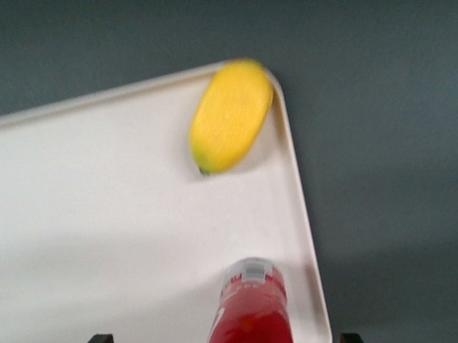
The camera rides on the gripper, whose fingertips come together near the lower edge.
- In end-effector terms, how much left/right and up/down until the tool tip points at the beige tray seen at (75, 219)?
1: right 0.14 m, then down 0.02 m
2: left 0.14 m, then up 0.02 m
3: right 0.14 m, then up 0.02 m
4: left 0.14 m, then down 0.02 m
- 2
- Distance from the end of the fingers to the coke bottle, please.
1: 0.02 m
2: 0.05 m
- 2
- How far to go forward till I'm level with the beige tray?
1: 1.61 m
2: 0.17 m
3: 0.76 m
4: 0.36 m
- 2
